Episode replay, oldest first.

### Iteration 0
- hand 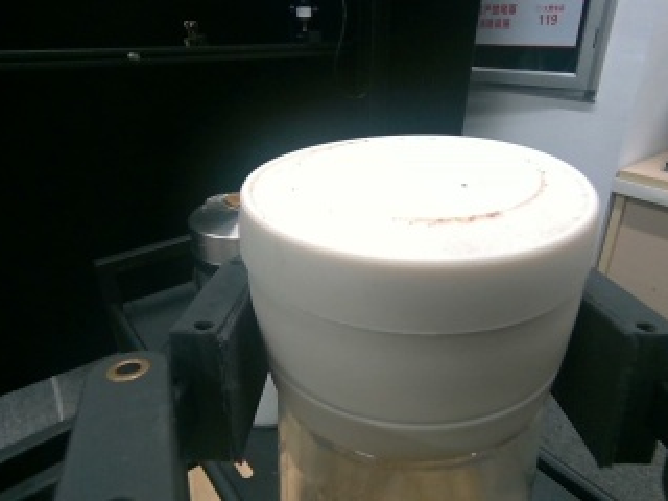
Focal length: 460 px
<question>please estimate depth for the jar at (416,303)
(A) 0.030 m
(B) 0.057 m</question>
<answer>(B) 0.057 m</answer>
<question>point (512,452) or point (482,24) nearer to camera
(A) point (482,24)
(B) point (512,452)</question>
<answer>(B) point (512,452)</answer>

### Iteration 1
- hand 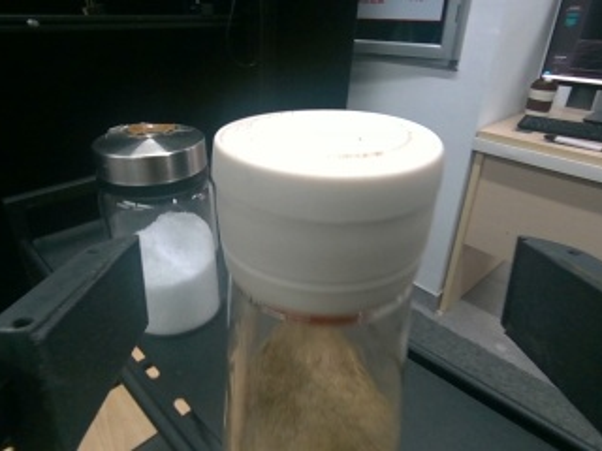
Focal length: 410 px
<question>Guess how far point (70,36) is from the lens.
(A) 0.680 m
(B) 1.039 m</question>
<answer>(B) 1.039 m</answer>
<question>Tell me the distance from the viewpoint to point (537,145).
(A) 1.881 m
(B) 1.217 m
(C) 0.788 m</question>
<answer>(B) 1.217 m</answer>
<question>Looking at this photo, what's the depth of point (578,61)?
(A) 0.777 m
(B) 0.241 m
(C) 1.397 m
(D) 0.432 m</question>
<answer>(C) 1.397 m</answer>
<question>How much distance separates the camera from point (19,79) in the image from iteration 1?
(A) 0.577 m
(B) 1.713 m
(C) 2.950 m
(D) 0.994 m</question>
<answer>(D) 0.994 m</answer>
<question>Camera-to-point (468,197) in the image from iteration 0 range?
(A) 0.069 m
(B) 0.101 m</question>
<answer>(A) 0.069 m</answer>
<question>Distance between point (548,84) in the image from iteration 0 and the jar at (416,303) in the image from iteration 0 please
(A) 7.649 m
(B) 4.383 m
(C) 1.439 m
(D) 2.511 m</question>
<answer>(C) 1.439 m</answer>
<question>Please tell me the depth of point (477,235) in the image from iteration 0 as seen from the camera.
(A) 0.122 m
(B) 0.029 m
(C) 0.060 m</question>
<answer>(C) 0.060 m</answer>
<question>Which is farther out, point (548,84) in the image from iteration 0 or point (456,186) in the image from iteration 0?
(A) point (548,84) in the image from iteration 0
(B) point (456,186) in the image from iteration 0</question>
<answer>(A) point (548,84) in the image from iteration 0</answer>
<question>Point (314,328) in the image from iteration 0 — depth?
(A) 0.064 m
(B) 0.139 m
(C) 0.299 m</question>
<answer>(A) 0.064 m</answer>
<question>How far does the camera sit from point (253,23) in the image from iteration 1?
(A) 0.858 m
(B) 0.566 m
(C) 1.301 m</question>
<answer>(C) 1.301 m</answer>
